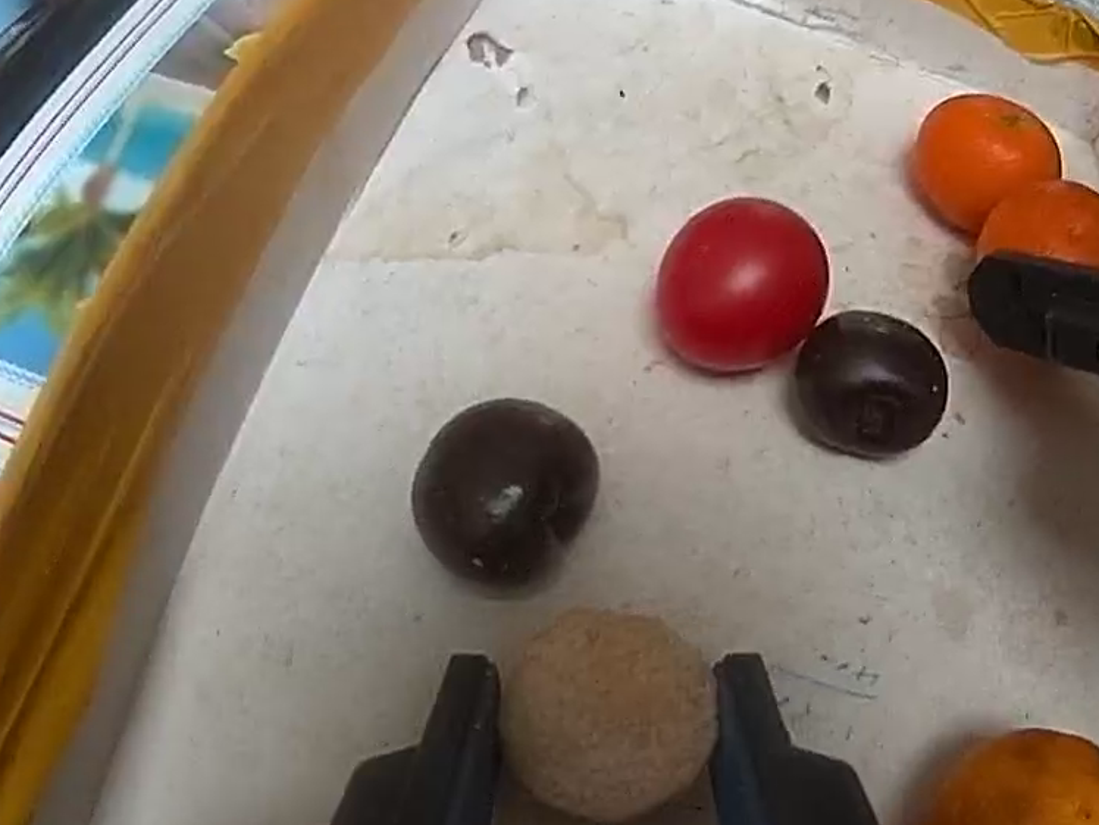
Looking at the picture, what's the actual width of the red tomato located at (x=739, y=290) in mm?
30 millimeters
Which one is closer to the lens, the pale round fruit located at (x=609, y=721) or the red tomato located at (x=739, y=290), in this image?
the pale round fruit
